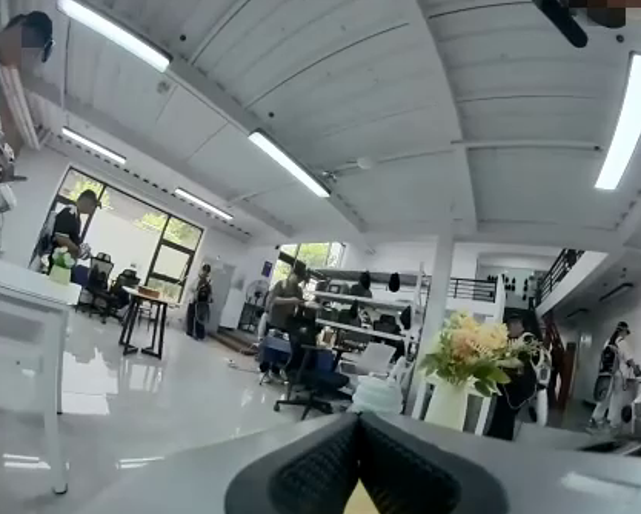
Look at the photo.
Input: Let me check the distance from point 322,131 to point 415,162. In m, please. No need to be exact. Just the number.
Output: 1.1
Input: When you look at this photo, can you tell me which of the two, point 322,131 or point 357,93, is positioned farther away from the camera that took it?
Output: point 322,131
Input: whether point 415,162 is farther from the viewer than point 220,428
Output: Yes
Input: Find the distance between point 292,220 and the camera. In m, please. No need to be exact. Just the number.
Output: 5.3
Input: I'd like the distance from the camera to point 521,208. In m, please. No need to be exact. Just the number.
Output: 2.5
